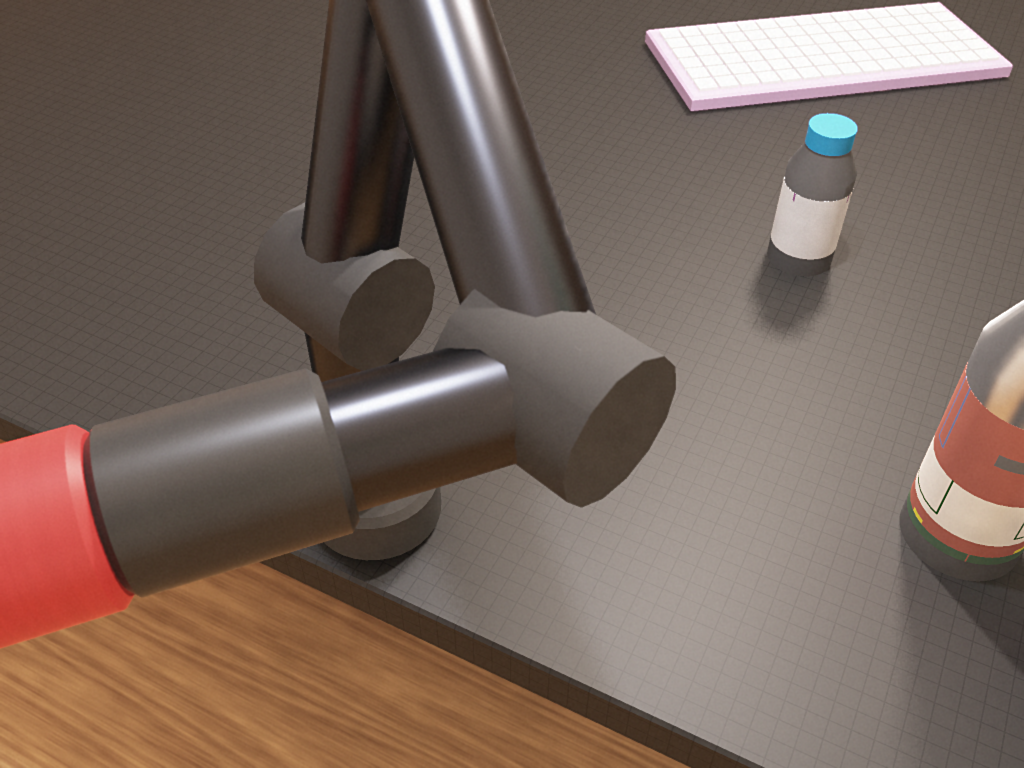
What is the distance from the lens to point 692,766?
479 millimetres

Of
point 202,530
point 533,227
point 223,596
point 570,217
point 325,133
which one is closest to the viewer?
point 202,530

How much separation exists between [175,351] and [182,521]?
397mm

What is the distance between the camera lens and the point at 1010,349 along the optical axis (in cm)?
44.0

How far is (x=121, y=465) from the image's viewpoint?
0.272m

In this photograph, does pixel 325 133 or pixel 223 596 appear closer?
pixel 325 133

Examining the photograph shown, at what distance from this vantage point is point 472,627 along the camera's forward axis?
50.3 cm

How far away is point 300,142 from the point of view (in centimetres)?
82.2

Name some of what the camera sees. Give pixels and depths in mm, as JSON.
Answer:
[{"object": "keyboard", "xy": [822, 56], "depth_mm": 895}]

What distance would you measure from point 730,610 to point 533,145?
285mm

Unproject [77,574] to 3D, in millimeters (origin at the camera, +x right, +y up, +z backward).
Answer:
(-116, -51, -267)

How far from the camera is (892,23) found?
0.942 m

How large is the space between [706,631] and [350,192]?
0.911ft

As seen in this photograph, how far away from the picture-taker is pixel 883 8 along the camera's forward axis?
38.23 inches

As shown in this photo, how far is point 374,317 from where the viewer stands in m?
0.420

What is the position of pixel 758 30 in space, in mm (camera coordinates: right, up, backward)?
(229, 328, -930)

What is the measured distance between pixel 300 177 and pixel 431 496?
1.199ft

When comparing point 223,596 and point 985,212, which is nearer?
point 985,212
